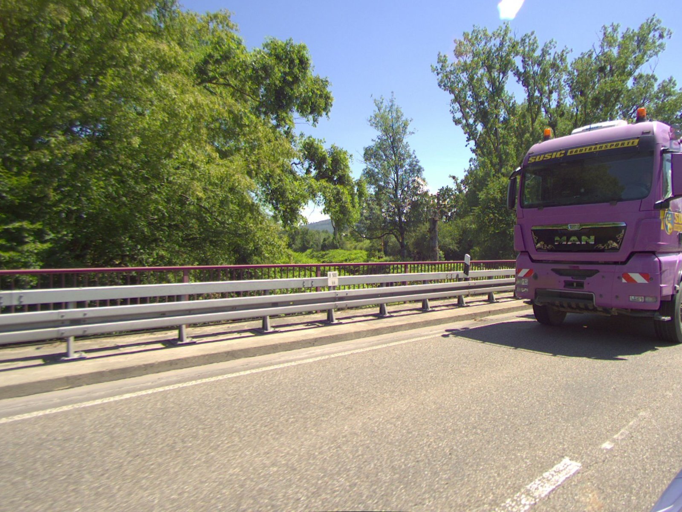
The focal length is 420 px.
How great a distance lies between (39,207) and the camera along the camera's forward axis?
9068 millimetres

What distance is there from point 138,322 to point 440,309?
20.0 feet

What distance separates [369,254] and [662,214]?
64818 mm

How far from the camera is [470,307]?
31.6ft

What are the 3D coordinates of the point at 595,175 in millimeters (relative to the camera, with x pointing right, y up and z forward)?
(5459, 1659, 8771)

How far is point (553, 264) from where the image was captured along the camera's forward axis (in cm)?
749

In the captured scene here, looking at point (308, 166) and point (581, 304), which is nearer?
point (581, 304)

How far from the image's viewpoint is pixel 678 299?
6.66m

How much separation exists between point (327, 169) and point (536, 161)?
396 inches

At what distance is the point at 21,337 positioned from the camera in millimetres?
4839

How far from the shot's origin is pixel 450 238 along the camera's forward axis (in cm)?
7413

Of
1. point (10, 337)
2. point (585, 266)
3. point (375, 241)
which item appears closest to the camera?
point (10, 337)

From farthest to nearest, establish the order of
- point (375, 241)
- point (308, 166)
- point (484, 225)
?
point (375, 241) → point (484, 225) → point (308, 166)

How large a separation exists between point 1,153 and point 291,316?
6.23 meters

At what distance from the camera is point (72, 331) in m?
5.14

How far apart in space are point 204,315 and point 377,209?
1925 inches

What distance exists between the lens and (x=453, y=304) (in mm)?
10215

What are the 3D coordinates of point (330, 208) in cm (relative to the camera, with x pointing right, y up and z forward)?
(-36, 160, 1501)

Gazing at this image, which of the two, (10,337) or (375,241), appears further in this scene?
(375,241)

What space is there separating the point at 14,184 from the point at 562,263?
33.0 ft

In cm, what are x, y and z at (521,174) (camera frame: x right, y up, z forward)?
(344, 150, 787)

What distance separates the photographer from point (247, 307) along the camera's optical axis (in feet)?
21.4

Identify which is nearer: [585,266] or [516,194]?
[585,266]
